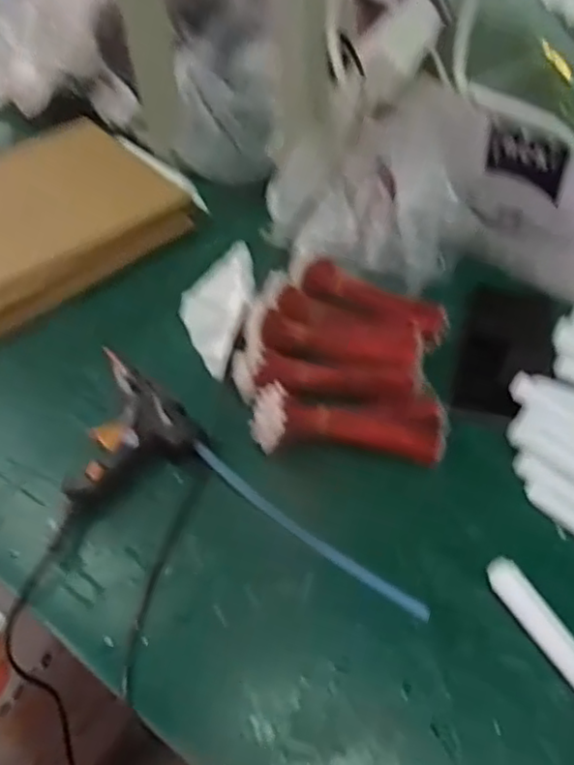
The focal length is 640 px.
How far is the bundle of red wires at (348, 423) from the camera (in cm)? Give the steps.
Endpoints: (250, 417), (445, 432)
Physical size ≈ 14.2 cm
Size in pixels = √((445 − 250)² + (432 − 417)²) = 196 px
Depth = focal length × physical size ÷ size in pixels = 640 × 14.2 ÷ 196 = 46.4 cm
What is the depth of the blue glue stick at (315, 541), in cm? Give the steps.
Endpoints: (195, 450), (428, 621)
Physical size ≈ 20.1 cm
Size in pixels = √((428 − 195)² + (621 − 450)²) = 289 px
Depth = focal length × physical size ÷ size in pixels = 640 × 20.1 ÷ 289 = 44.5 cm
